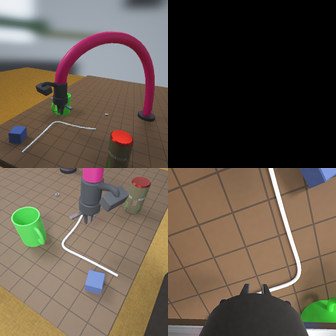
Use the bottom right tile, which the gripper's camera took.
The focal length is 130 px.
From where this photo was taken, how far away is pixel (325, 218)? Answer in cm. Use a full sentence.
Pixel (325, 218) is at a depth of 19.6 centimeters.
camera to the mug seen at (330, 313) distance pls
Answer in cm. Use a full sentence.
The mug seen at (330, 313) sits 21.0 centimeters from the camera.
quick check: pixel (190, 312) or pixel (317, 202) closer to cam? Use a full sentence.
Of pixel (190, 312) and pixel (317, 202), nearest the camera position is pixel (317, 202).
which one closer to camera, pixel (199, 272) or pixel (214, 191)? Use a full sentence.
Comparing pixel (199, 272) and pixel (214, 191), the smaller distance from the camera belongs to pixel (214, 191).
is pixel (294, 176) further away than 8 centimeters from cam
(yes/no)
yes
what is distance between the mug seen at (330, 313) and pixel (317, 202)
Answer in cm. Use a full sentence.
Going straight from the mug seen at (330, 313) to pixel (317, 202) covers 18.2 centimeters.
